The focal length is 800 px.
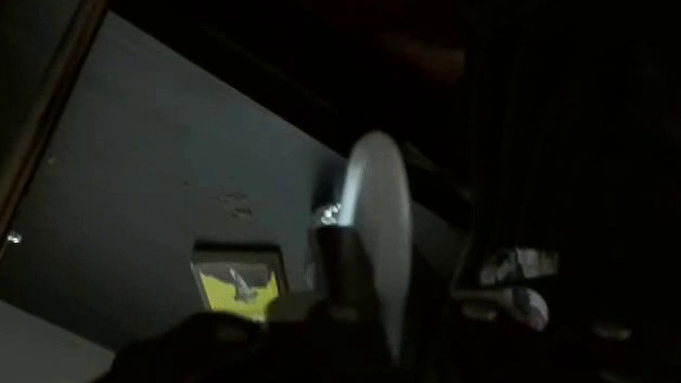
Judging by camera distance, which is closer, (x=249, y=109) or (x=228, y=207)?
(x=249, y=109)

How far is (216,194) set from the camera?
0.812 m

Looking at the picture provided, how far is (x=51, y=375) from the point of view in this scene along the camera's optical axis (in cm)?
141.1

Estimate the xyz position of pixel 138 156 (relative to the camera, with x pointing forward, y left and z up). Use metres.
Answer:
(0.776, 0.202, 0.035)

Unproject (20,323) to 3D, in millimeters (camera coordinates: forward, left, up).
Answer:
(1414, 596, -248)

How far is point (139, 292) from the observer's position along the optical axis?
37.71 inches

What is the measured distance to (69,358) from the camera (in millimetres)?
1454

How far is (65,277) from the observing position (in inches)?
37.12

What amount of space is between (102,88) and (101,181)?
0.134 m

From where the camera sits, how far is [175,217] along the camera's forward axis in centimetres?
84.3

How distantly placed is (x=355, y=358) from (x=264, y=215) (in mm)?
727

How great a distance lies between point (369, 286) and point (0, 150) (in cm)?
71.8

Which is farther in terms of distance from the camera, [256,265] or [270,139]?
[256,265]

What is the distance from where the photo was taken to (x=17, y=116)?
0.731 m

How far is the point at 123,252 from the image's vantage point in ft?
2.943

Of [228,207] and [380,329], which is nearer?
[380,329]

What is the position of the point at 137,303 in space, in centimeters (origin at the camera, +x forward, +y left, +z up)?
(98.0, 25.7, -14.2)

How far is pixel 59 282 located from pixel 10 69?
1.150 feet

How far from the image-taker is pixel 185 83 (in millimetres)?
700

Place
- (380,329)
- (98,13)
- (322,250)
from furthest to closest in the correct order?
(98,13) > (322,250) > (380,329)

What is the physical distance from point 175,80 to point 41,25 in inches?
4.91

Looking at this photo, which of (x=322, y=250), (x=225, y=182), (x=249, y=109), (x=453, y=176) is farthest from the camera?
(x=453, y=176)

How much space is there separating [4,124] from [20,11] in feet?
0.465
